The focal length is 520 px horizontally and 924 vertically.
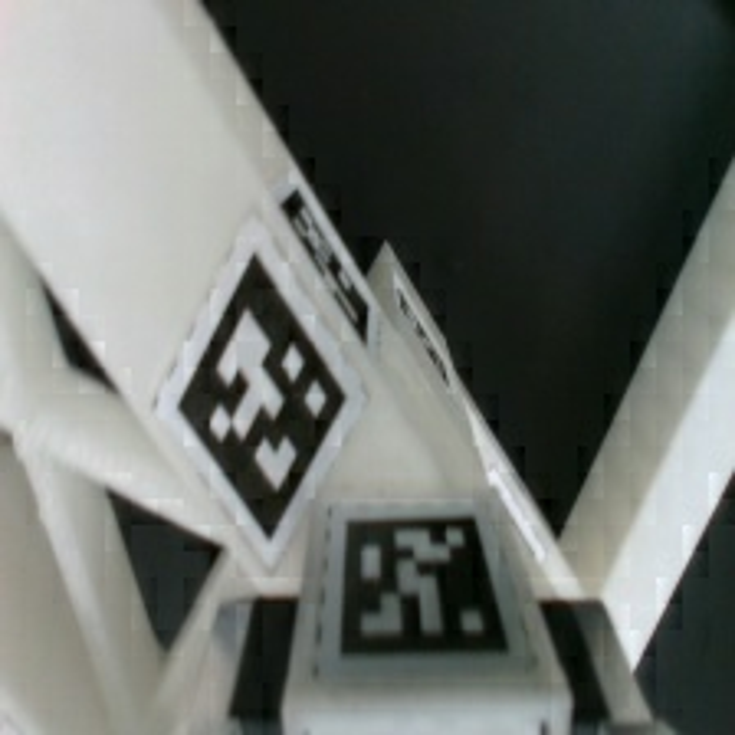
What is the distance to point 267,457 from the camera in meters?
0.086

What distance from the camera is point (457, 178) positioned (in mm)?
176

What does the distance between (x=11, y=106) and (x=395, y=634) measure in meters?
0.070

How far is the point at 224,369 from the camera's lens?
83 millimetres

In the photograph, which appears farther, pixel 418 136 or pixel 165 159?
pixel 418 136

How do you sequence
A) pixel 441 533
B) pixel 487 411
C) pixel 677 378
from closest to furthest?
pixel 441 533
pixel 677 378
pixel 487 411

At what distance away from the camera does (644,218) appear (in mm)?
178

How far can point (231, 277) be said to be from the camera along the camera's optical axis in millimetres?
81

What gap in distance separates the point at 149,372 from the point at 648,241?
16.4 cm

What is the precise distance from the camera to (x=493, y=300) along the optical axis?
0.600 ft

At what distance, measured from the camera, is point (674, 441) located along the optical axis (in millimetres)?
158

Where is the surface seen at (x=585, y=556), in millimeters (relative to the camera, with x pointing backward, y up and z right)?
(-177, -37, 73)

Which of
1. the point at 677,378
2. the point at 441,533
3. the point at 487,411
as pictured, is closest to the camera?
the point at 441,533

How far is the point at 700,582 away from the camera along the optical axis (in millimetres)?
204

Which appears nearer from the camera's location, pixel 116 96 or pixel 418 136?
pixel 116 96

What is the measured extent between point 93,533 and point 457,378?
0.385 feet

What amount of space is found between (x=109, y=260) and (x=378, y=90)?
0.109m

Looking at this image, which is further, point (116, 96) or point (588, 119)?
point (588, 119)

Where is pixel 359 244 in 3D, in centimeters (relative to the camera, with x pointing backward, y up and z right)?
(-18.0, 2.3, -0.5)

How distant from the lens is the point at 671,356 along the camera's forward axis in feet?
0.562

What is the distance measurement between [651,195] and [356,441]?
140mm

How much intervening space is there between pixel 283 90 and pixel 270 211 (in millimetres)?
101

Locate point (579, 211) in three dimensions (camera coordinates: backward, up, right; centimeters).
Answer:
(-17.8, 2.9, 7.1)
